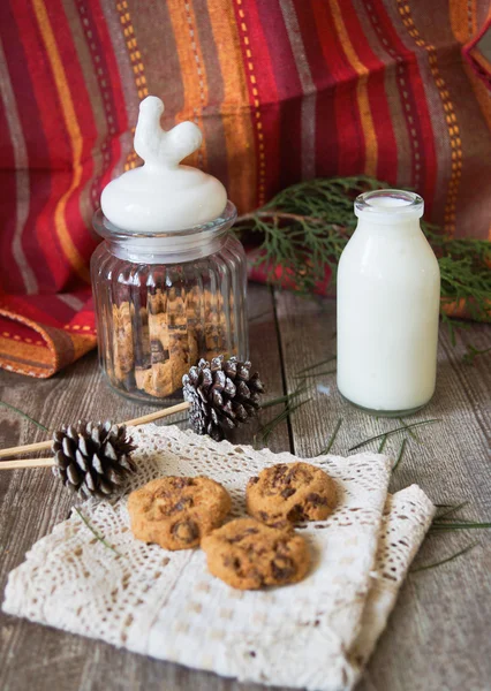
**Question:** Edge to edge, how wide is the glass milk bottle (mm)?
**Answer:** 61 mm

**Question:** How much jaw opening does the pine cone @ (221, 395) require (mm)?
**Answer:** 46 mm

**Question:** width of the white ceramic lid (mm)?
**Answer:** 79 mm

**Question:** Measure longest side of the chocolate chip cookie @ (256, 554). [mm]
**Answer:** 55 mm

